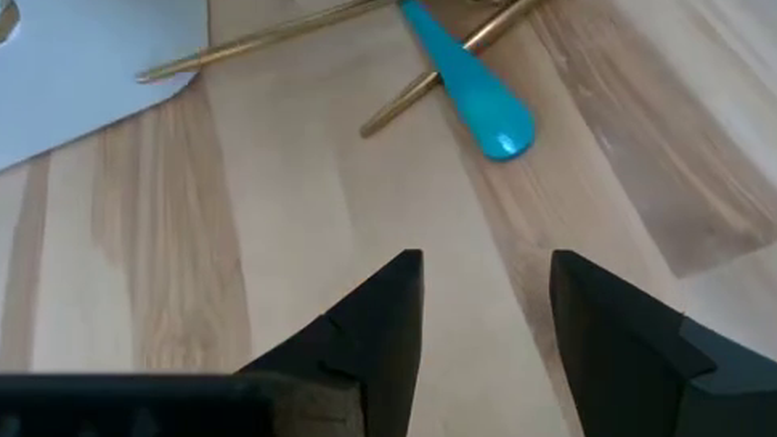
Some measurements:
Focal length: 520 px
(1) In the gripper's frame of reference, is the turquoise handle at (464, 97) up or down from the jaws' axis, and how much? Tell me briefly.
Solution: Looks like 0.019 metres up.
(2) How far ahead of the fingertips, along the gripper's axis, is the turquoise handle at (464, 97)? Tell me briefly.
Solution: 0.085 metres ahead.
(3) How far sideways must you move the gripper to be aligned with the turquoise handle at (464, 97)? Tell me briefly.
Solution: Best guess: 0.002 metres to the left.
